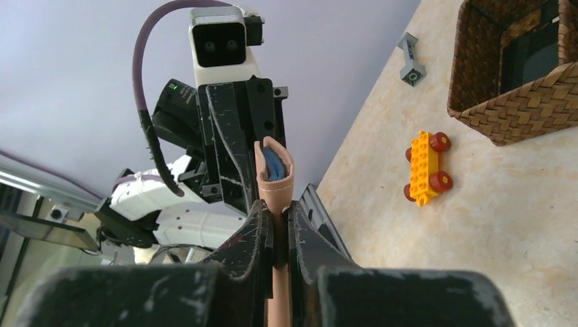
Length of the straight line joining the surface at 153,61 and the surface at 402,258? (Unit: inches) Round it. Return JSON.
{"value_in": 26}
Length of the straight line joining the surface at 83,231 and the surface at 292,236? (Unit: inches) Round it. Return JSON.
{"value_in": 30}
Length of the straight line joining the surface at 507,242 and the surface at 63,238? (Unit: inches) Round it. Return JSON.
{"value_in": 36}
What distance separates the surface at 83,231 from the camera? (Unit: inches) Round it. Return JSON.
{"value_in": 26}
